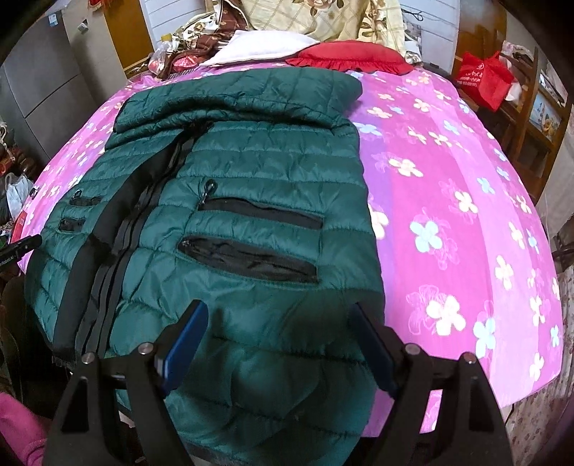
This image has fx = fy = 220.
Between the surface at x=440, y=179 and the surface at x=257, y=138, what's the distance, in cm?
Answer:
~23.8 cm
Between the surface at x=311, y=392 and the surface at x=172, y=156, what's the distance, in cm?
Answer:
~27.4 cm
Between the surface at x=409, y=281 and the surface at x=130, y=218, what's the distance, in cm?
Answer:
~26.9 cm
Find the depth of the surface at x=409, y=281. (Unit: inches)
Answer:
~6.3 in
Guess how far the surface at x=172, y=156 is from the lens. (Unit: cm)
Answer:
~23.3 cm
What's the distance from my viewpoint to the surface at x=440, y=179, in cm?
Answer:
~21.6 cm
